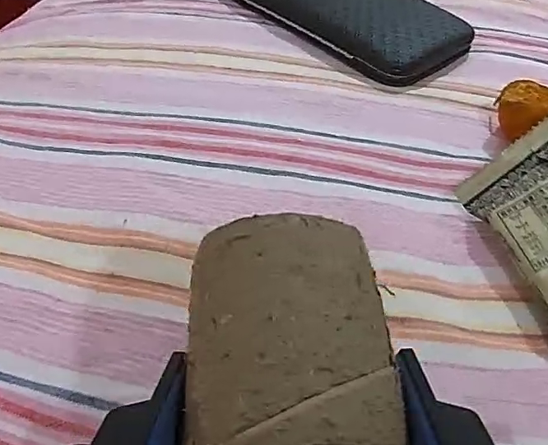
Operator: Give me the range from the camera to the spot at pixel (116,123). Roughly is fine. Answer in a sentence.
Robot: The camera is 22 cm from the spot at pixel (116,123).
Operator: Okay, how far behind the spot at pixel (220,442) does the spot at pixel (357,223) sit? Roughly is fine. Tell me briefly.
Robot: Around 9 cm deeper.
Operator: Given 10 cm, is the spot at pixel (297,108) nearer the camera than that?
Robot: No.
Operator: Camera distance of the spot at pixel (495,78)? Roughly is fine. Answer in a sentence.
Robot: I'd say 25 cm.
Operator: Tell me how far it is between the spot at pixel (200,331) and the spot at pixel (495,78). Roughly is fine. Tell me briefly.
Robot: ~23 cm
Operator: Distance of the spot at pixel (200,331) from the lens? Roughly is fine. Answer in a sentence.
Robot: Its depth is about 10 cm.
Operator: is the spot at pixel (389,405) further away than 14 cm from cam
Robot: No.
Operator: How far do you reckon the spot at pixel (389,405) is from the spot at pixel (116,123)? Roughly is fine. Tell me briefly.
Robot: Around 18 cm.
